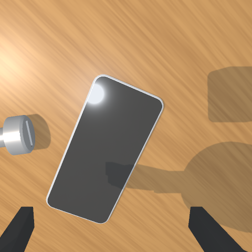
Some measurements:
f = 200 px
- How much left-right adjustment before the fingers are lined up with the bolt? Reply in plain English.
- Something like 8.2 cm left.
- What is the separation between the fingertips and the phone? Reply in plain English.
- About 10.4 cm from the phone.
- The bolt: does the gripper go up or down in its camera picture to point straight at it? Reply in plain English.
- That's a move up.
